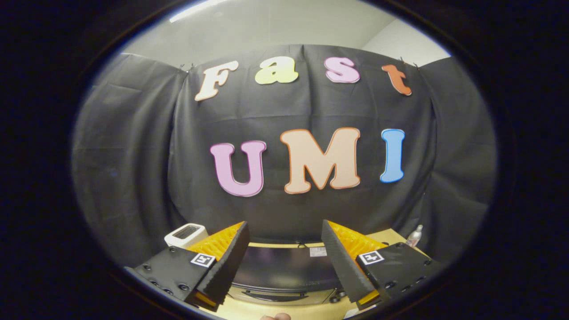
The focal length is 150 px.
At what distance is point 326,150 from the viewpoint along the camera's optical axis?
0.60 metres

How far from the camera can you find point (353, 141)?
23.32 inches

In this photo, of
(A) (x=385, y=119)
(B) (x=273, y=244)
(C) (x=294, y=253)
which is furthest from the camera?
(B) (x=273, y=244)

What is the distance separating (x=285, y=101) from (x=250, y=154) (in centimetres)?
32.6

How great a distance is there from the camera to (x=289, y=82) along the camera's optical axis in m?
0.62

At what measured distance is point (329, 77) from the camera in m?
0.60

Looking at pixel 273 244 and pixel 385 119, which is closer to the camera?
pixel 385 119

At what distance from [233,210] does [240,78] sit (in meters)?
0.82

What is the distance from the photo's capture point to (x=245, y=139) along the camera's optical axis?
0.64 metres

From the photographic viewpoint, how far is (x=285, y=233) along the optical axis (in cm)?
65.4

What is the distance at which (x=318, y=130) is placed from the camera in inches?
23.97

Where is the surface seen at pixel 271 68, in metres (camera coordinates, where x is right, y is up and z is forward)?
(-0.091, 0.622, 0.631)

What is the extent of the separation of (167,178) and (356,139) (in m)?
1.08

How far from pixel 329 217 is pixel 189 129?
925 mm

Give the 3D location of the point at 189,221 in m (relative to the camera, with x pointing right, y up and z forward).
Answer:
(-0.620, -0.400, 0.702)

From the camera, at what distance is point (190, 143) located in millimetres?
679

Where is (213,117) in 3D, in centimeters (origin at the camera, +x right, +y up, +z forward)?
(-39.8, 29.5, 66.4)

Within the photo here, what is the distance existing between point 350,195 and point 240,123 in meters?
0.65

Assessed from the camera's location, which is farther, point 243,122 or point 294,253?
point 243,122

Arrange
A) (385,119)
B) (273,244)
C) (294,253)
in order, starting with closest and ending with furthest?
1. (294,253)
2. (385,119)
3. (273,244)

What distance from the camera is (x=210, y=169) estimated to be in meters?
0.67

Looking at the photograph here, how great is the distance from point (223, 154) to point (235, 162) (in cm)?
7.8
